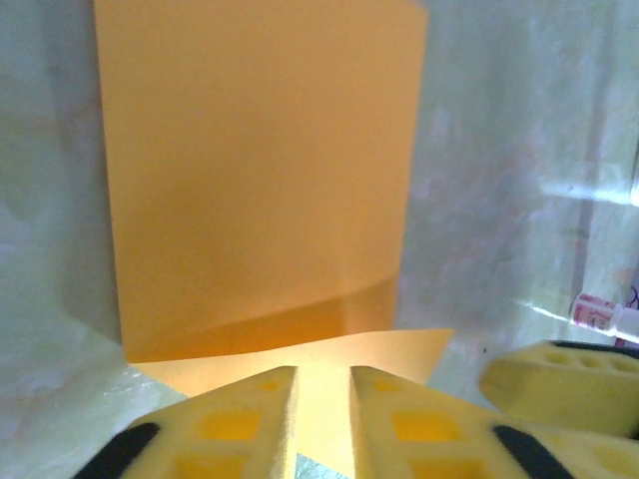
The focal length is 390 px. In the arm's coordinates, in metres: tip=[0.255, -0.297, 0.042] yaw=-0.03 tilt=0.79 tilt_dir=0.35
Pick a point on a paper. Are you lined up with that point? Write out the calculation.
Paper: at (409, 354)
Where the gripper would land if lowered straight down: (251, 317)
Gap right in the image ≈ 0.083 m
Gap up in the image ≈ -0.045 m
Image right, in the arm's axes = (cos(yaw), sin(yaw)) = (cos(-0.03), sin(-0.03)) = (1.000, -0.030)
Image up, in the arm's axes = (-sin(yaw), cos(yaw)) = (0.030, 1.000)
Move = gap right * image right + gap up * image up = 0.083 * (1.000, -0.030) + (-0.045) * (0.030, 1.000) = (0.082, -0.047) m
Target = tip + move = (0.255, -0.297) + (0.082, -0.047) = (0.337, -0.344) m
Length of the move = sqrt(0.082^2 + (-0.047)^2) = 0.095 m
Lined up (within 0.02 m)? 0.095 >= 0.02, so no
